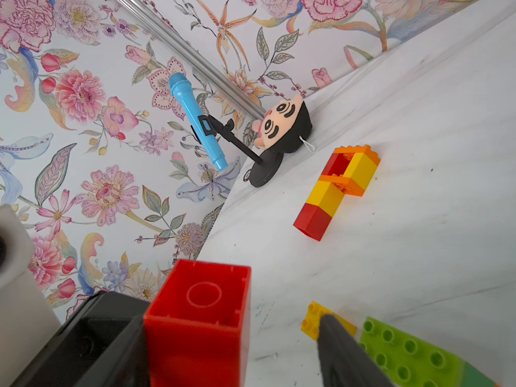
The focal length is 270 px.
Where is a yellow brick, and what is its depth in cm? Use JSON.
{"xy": [326, 195], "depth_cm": 38.9}
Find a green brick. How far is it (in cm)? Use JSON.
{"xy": [425, 368], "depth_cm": 16.9}
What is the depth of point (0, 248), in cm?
10.8
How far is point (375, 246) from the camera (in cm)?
31.2
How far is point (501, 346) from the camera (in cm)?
18.9
